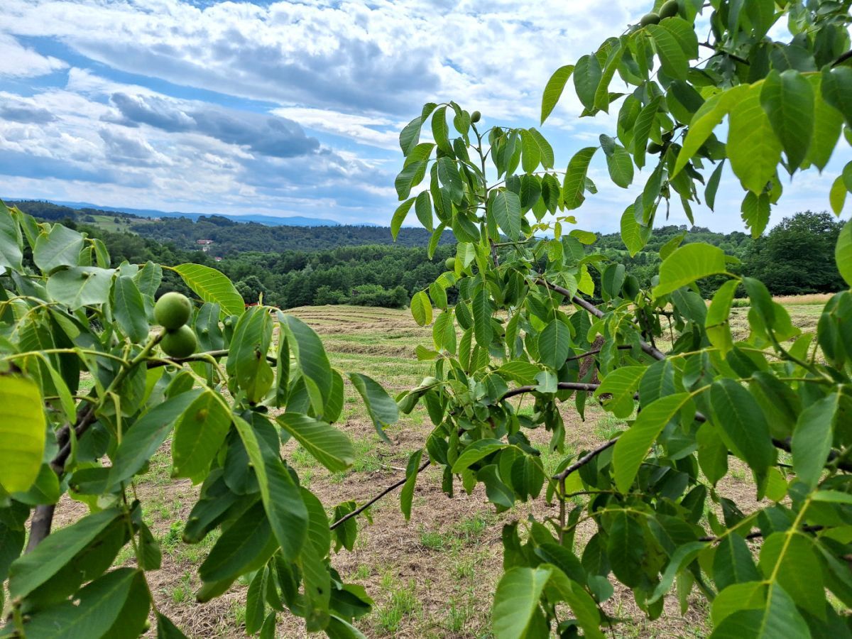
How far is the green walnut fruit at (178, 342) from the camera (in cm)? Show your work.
Edge pixels: (162, 350), (196, 335)
Actual span ≈ 6.2 cm
Apparent span = √((196 - 162)² + (350 - 335)²) = 37 px
Focal length ≈ 500 px
Depth = focal length × actual span / apparent span = 500 × 6.2 / 37 = 83.8 cm
